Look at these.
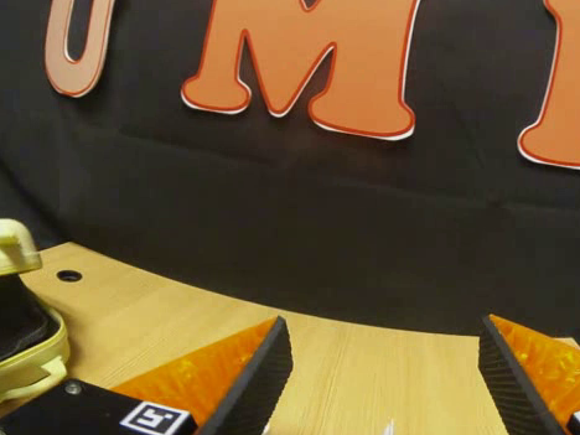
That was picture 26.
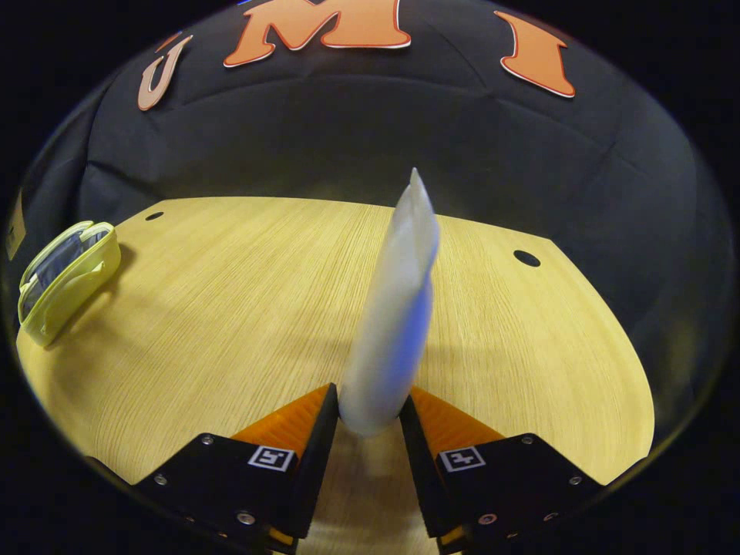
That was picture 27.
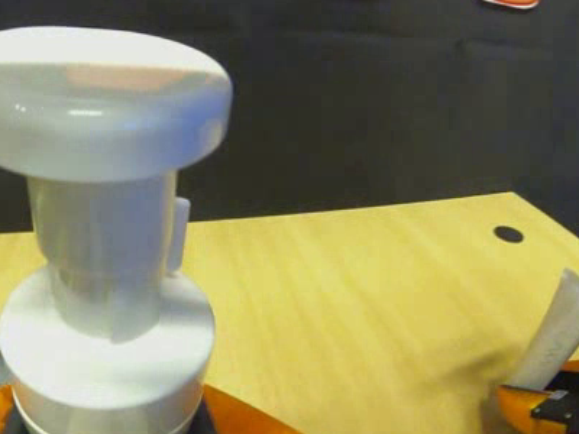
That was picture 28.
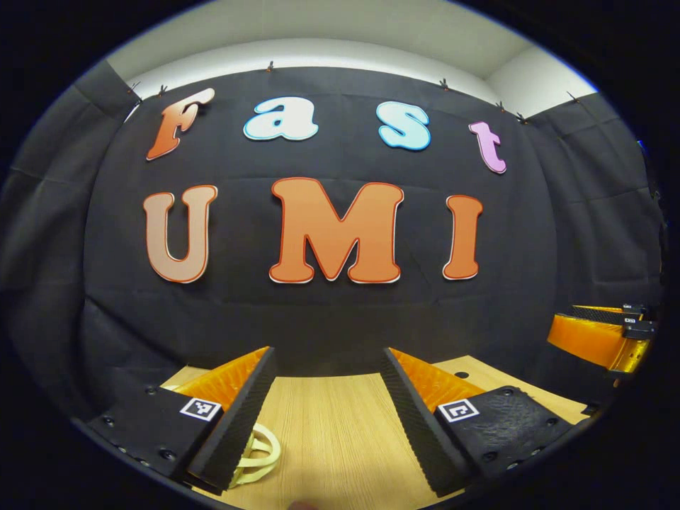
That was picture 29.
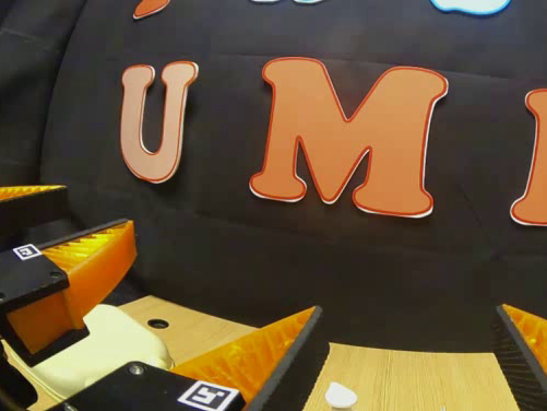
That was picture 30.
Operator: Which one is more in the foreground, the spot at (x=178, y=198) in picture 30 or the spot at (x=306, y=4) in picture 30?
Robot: spot at (x=306, y=4) in picture 30
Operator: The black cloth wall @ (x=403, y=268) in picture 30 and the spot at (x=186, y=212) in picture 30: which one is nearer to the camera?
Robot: black cloth wall @ (x=403, y=268) in picture 30
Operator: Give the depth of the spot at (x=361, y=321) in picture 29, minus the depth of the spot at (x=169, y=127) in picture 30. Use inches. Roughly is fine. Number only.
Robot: -5
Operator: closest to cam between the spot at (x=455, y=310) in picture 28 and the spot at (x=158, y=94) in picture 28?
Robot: spot at (x=158, y=94) in picture 28
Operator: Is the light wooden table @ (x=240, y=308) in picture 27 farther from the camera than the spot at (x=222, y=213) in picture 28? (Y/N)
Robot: N
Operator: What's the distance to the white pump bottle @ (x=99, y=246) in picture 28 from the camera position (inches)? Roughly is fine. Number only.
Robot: 3
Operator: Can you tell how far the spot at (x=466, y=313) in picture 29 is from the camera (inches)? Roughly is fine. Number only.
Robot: 29
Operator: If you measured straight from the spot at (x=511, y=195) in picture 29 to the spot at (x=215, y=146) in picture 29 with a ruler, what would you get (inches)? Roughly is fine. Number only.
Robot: 44
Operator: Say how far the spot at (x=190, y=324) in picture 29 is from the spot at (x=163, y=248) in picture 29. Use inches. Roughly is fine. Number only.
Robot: 11
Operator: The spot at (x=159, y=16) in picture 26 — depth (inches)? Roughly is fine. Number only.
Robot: 23
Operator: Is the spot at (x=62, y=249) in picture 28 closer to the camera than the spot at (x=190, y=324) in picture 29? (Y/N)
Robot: Y
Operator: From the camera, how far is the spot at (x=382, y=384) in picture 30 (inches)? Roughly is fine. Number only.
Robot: 24
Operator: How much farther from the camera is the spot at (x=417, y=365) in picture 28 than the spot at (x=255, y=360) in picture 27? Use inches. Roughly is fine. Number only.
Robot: 11
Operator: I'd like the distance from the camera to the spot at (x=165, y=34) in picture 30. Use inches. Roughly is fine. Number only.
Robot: 30
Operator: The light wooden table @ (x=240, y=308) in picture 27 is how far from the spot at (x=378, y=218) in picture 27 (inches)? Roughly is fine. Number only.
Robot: 13
